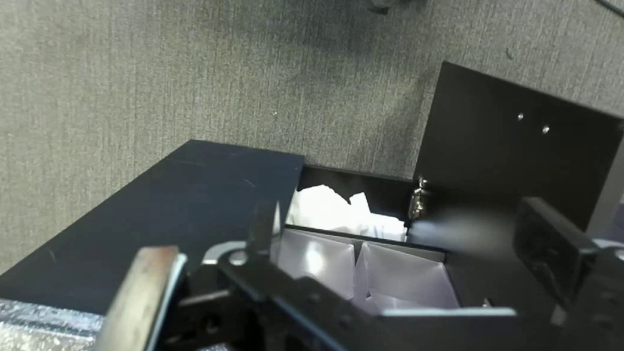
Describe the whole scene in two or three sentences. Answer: A black cabinet or box stands over a grey, textured carpet, with a dark panel swung open on a metal hinge. Inside are some crumpled white material and pale, shiny divided compartments. Dark parts of a gripper cover much of the bottom of the view.
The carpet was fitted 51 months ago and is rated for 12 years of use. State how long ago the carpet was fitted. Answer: 51 months ago
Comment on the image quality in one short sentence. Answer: The picture is somewhat soft and low in detail, especially in the dark areas.
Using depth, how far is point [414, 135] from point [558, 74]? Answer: approximately 40.0 centimeters
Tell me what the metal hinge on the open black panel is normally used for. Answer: It lets the panel swing open and closed while staying attached.
